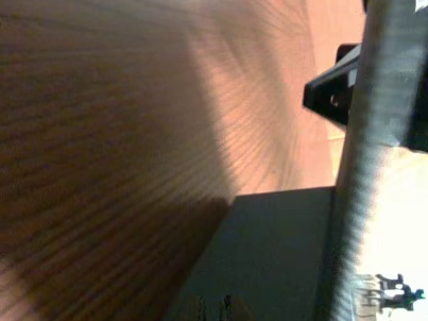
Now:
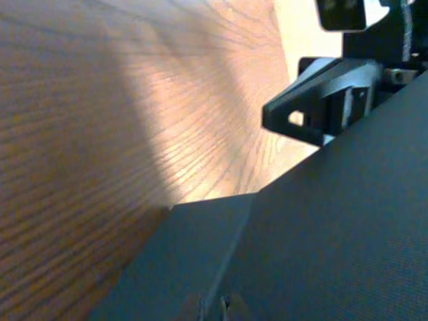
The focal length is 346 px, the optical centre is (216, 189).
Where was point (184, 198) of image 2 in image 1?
[240, 189]
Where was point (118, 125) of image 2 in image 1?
[188, 106]
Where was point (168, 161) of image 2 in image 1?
[228, 148]
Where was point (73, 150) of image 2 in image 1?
[151, 130]
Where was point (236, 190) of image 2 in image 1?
[279, 183]
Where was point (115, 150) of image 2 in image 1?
[185, 133]
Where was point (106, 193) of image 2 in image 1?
[179, 181]
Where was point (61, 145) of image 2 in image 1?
[140, 123]
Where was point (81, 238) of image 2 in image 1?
[158, 229]
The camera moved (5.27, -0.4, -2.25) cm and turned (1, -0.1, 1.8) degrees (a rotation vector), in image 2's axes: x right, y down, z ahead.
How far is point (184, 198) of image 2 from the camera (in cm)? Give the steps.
Same point in image 1: (240, 189)
Lens distortion: small
Corrected for the turn = (240, 189) rotated by (-1, 0.1, -1.8) degrees = (241, 194)
Disparity in x = 241 - 184 = 57 px
Pixels from centre = 241 - 216 = 25 px
Depth = (focal length × move right - pixels from centre × move ahead) / disparity = (346 × 5.27 - 25 × (-2.25)) / 57 = (1823.42 - (-56.25)) / 57 = 1879.67 / 57 = 33.0 cm
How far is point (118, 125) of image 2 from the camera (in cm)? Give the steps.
Same point in image 1: (188, 106)
Lens distortion: small
Corrected for the turn = (188, 106) rotated by (-1, 0.1, -1.8) degrees = (186, 113)
Disparity in x = 186 - 118 = 68 px
Pixels from centre = 186 - 216 = -30 px
Depth = (focal length × move right - pixels from centre × move ahead) / disparity = (346 × 5.27 - (-30) × (-2.25)) / 68 = (1823.42 - 67.5) / 68 = 1755.92 / 68 = 25.8 cm
